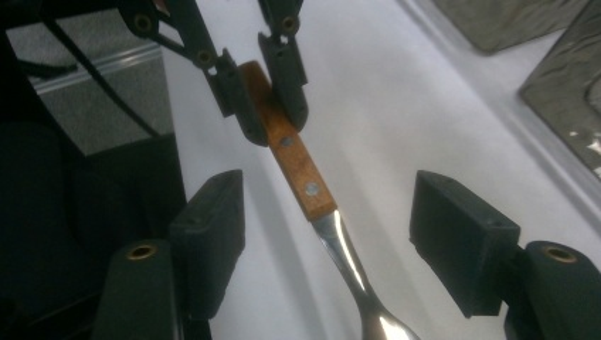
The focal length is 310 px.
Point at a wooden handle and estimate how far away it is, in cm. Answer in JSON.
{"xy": [296, 166], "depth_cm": 13.0}
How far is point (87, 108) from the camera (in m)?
1.031
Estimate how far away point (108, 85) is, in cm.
105.8
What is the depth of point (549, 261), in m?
0.061
